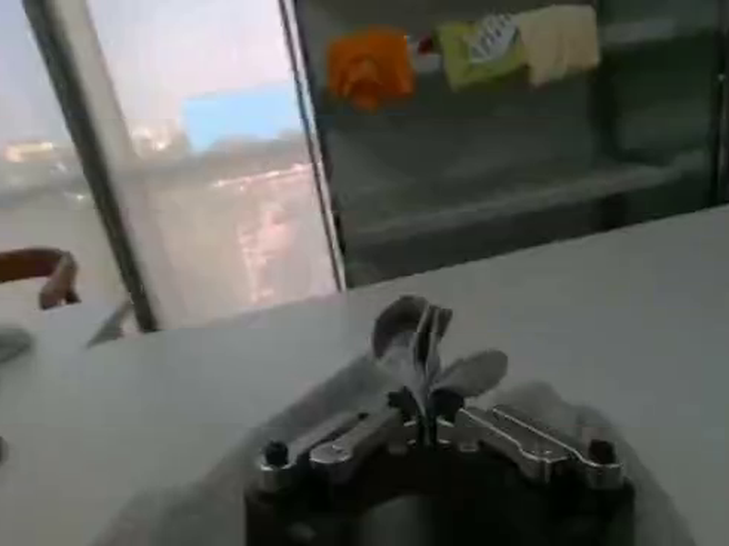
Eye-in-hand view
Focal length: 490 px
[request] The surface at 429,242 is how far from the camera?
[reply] Approximately 157.4 centimeters
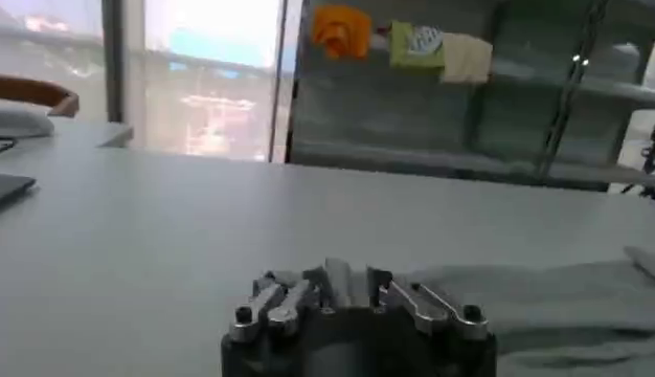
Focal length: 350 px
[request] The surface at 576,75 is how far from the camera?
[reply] Approximately 119.2 centimeters
